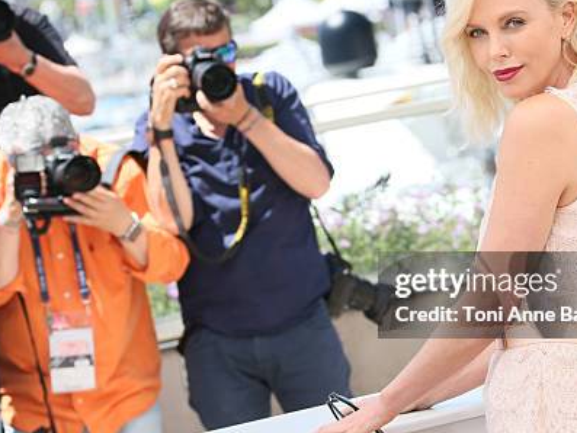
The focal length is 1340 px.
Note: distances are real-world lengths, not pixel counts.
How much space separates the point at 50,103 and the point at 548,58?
164 centimetres

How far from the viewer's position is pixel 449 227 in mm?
4603

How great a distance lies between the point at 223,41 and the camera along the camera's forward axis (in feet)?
11.7

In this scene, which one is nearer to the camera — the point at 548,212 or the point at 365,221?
the point at 548,212

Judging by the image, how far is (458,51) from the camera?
6.90 feet

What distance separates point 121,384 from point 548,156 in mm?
1758

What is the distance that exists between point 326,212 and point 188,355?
3.49 feet

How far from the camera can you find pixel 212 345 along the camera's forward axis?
11.6ft

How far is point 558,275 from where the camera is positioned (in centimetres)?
197

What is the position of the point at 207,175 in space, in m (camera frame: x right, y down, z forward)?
(-0.22, -0.11, 3.55)

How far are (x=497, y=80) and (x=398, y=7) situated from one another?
31.5 m

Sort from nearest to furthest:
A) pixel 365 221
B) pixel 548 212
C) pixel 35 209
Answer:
pixel 548 212 < pixel 35 209 < pixel 365 221

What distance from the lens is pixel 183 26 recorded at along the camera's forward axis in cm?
355

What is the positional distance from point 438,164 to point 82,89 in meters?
1.42

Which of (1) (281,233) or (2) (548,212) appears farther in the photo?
(1) (281,233)

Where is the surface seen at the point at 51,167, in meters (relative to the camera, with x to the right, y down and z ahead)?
(-0.57, -0.12, 3.23)

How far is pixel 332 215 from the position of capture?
4.52m

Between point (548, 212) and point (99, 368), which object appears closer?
point (548, 212)

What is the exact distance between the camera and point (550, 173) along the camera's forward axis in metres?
1.88

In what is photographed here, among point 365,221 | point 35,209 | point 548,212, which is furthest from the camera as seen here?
point 365,221

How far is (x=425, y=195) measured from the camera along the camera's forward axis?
4598 millimetres

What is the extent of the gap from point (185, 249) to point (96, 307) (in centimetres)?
28

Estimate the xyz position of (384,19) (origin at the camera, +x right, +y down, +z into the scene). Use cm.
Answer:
(407, -835, 5663)
